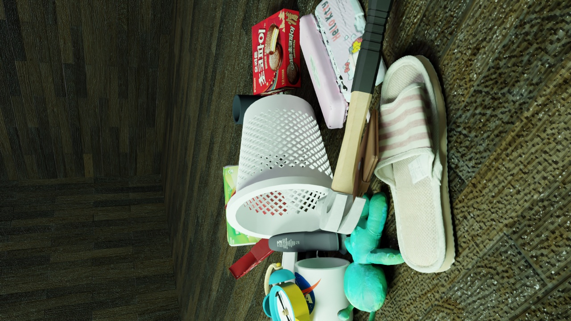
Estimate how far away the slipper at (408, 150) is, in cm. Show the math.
Opposite edges: (406, 55), (419, 272)
Real span across the view ≈ 26.1 cm
Span in the image = √((419 - 406)² + (272 - 55)²) = 217 px
Focal length ≈ 410 px
Depth = focal length × real span / span in the image = 410 × 26.1 / 217 = 49.3 cm
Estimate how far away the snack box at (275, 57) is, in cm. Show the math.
Opposite edges: (277, 11), (278, 91)
Real span across the view ≈ 16.9 cm
Span in the image = √((278 - 277)² + (91 - 11)²) = 80 px
Depth = focal length × real span / span in the image = 410 × 16.9 / 80 = 86.6 cm
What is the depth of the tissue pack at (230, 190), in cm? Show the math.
Opposite edges: (223, 167), (247, 245)
Real span across the view ≈ 20.6 cm
Span in the image = √((247 - 223)² + (245 - 167)²) = 82 px
Depth = focal length × real span / span in the image = 410 × 20.6 / 82 = 103.0 cm
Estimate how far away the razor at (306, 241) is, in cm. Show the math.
Opposite edges: (268, 241), (344, 239)
Real span across the view ≈ 12.9 cm
Span in the image = √((344 - 268)² + (241 - 239)²) = 76 px
Depth = focal length × real span / span in the image = 410 × 12.9 / 76 = 69.6 cm
